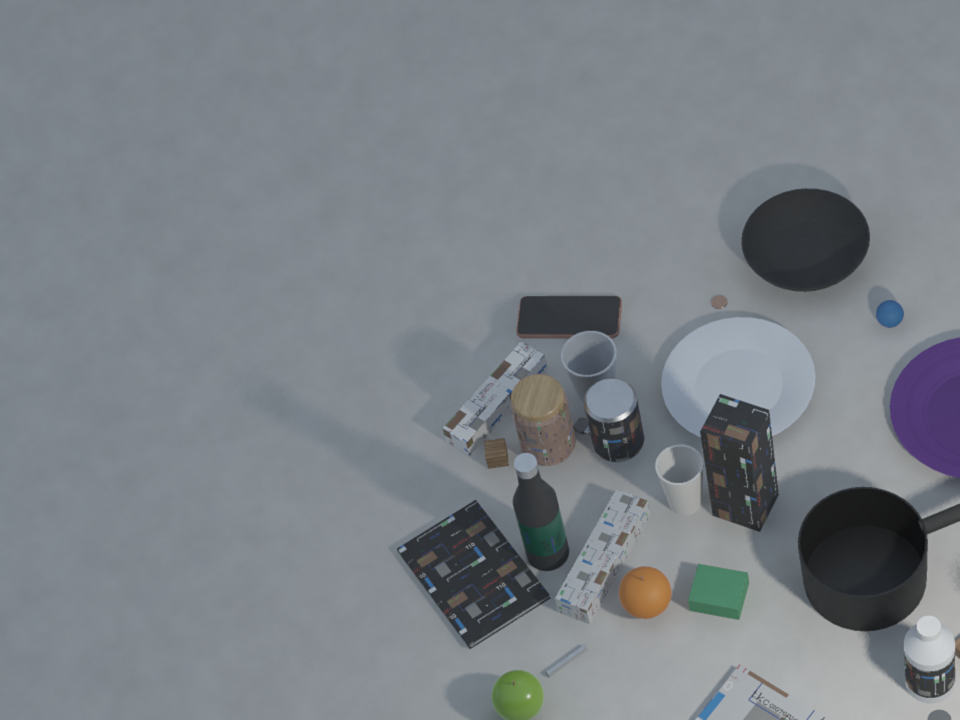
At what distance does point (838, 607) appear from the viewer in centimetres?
350.5

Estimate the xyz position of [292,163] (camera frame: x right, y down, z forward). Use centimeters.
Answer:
(-29.3, -30.7, 416.0)

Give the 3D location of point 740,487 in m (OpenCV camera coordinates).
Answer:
(0.349, 0.171, 3.576)

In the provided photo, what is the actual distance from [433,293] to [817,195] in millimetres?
586

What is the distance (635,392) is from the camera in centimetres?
368.7

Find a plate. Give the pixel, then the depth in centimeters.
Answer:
[738,371], 380.5 centimeters

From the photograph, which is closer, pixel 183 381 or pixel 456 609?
pixel 456 609

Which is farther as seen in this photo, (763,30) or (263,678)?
(763,30)

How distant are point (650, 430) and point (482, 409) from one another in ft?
0.789

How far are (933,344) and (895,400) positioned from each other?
122mm

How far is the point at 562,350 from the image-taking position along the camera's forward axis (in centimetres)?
376.6

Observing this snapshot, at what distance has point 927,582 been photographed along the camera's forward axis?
356.9 cm

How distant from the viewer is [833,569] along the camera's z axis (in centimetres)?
359.8

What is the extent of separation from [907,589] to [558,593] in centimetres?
46.7

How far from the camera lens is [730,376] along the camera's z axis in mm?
3802

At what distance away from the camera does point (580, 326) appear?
3887 millimetres

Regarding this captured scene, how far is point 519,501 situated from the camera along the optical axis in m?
3.551

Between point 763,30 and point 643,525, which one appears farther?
point 763,30
